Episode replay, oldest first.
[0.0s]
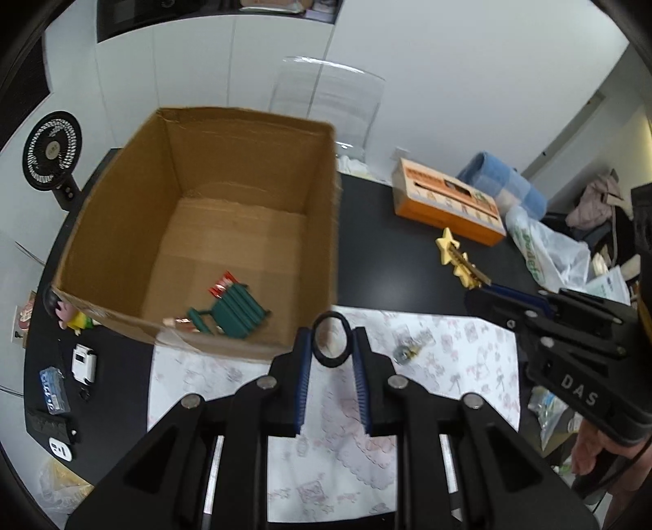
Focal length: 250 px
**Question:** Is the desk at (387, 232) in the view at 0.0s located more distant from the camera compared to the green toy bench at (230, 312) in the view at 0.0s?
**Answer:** Yes

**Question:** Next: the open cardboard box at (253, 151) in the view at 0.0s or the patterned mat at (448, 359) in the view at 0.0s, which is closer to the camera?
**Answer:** The open cardboard box

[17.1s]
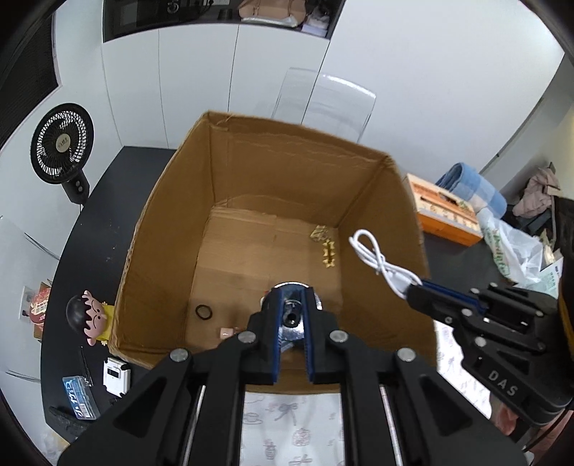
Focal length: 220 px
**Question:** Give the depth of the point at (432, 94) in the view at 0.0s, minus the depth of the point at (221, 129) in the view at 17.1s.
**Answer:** 66.7 cm

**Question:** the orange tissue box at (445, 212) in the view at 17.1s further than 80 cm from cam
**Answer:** No

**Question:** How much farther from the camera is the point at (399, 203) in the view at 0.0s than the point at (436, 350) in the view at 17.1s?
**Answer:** 39.5 cm

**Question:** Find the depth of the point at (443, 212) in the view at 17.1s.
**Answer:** ~51.4 cm

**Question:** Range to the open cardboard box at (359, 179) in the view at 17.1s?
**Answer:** ~34.2 cm

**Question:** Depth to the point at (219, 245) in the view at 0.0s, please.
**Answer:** ~40.6 cm

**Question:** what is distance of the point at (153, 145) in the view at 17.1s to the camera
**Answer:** ~120.7 cm

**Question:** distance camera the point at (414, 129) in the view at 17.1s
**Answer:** ~108.0 cm

